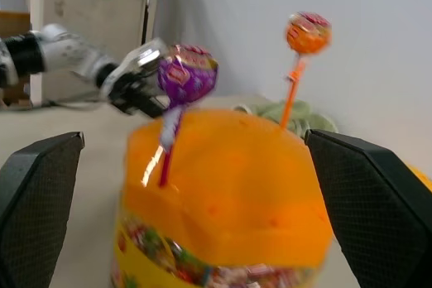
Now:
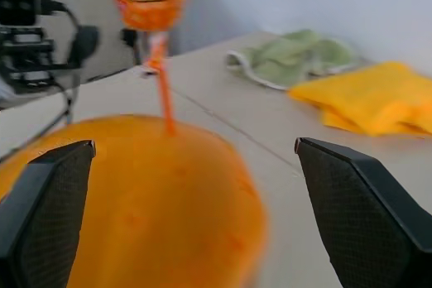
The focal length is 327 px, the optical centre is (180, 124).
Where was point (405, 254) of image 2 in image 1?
on the gripper
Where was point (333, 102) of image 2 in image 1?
hidden
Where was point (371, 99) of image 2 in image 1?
hidden
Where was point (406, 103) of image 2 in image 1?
hidden
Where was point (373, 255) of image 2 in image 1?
on the gripper
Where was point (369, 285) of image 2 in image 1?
on the gripper
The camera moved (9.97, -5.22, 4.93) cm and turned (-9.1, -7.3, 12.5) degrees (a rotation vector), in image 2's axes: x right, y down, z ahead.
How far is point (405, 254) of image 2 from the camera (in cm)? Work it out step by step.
Match in image 1: it moves with the camera, so can't triangulate
Estimated depth ≈ 5.7 cm
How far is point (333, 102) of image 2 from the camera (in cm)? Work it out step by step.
Match in image 1: hidden, so can't triangulate
Estimated depth ≈ 48.9 cm
